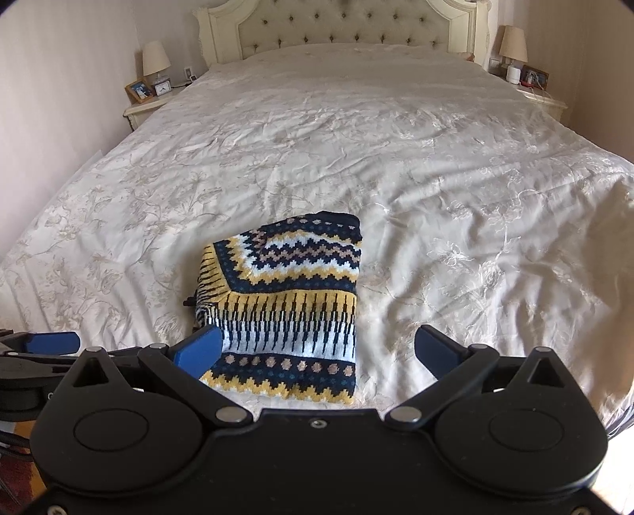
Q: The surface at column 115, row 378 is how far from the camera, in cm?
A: 6.1
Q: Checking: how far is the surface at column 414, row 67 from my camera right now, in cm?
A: 112.4
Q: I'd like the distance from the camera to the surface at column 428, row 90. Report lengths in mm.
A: 950
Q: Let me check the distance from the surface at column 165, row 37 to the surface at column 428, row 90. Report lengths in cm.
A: 177.5
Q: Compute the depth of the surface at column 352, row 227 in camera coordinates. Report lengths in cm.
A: 43.4
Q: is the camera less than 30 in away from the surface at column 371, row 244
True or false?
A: True
